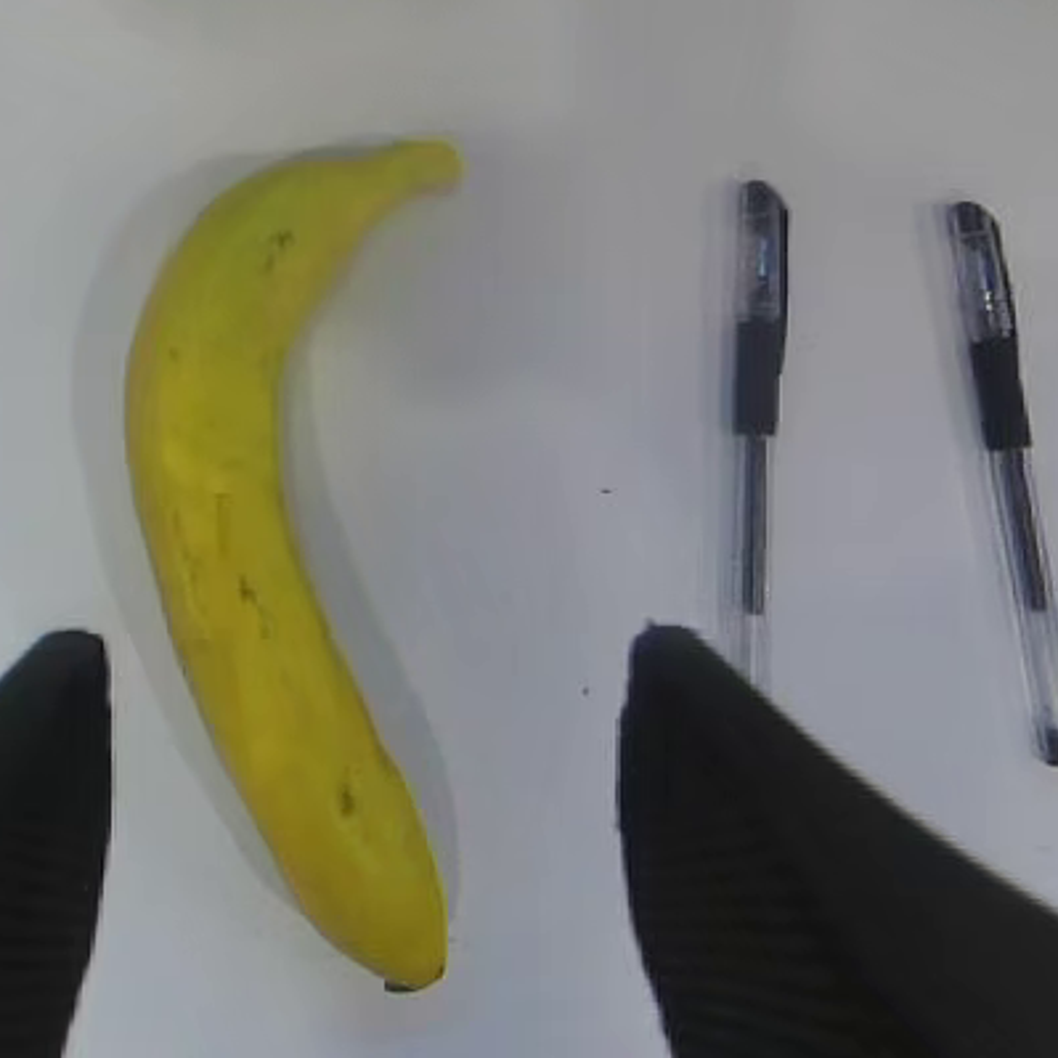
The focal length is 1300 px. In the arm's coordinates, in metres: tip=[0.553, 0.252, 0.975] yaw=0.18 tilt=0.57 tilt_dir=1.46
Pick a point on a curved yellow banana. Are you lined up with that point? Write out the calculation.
Curved yellow banana: at (266, 555)
Going straight down, the gripper lands at: (218, 656)
Gap right in the picture ≈ 0.010 m
Gap up in the picture ≈ 0.021 m
Picture right, in the arm's axes = (cos(yaw), sin(yaw)) = (cos(0.18), sin(0.18)) = (0.984, 0.179)
Picture up, in the arm's axes = (-sin(yaw), cos(yaw)) = (-0.179, 0.984)
Move = gap right × picture right + gap up × picture up = 0.010 × (0.984, 0.179) + 0.021 × (-0.179, 0.984) = (0.006, 0.022) m
Goal = tip + move = (0.553, 0.252) + (0.006, 0.022) = (0.559, 0.274) m
Distance to move = √(0.006² + 0.022²) = 0.023 m
Lined up (within 0.02 m)? 0.023 ≥ 0.02, so no
